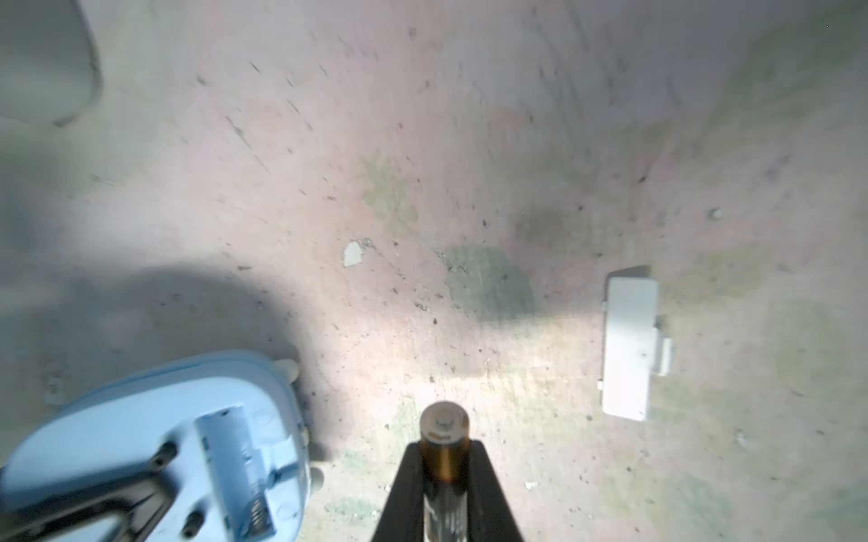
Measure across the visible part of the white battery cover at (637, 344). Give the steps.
Real size ~ 5.8 cm
Opposite edges: (634, 419), (641, 278)
Apparent size = sqrt((641 - 634)**2 + (419 - 278)**2) = 141 px
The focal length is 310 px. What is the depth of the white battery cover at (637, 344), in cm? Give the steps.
Distance = focal length * real size / apparent size = 310 * 5.8 / 141 = 12.8 cm
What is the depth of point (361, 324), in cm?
15.0
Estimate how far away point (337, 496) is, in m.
0.176
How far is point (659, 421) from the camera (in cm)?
13.3
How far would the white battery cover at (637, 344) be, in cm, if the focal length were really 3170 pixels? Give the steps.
Distance = focal length * real size / apparent size = 3170 * 5.8 / 141 = 130.4 cm
